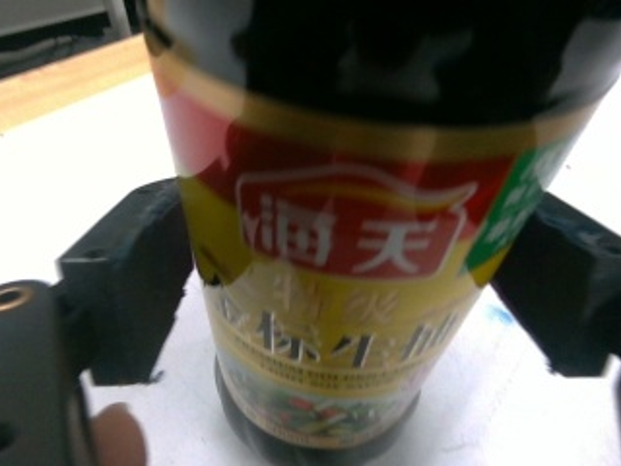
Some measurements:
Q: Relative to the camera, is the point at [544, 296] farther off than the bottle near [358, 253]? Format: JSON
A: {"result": true}
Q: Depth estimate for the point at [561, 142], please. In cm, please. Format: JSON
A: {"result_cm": 4}
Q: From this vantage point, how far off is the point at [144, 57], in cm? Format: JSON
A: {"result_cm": 34}
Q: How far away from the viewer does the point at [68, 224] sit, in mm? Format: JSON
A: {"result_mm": 199}
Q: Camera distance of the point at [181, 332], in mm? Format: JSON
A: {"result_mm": 164}
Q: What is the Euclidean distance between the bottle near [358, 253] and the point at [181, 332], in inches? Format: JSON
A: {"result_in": 5}
